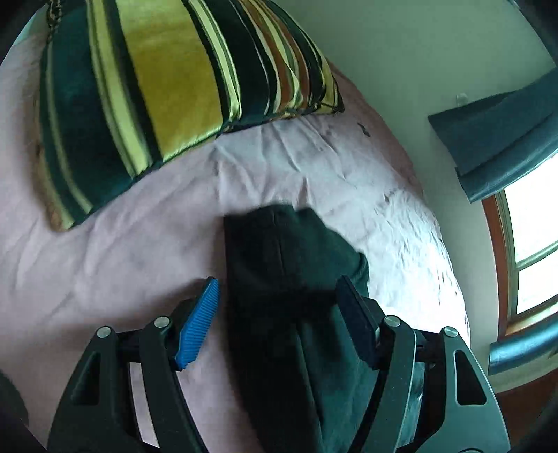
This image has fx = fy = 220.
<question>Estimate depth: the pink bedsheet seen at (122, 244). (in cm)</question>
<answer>8.9cm</answer>
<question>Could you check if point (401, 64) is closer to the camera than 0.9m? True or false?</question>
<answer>true</answer>
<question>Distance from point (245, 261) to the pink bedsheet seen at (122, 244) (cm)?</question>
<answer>7.0cm</answer>
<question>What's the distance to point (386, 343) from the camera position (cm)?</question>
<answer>6.6cm</answer>
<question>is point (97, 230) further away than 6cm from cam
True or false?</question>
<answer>true</answer>
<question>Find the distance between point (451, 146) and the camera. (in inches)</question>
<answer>16.5in</answer>
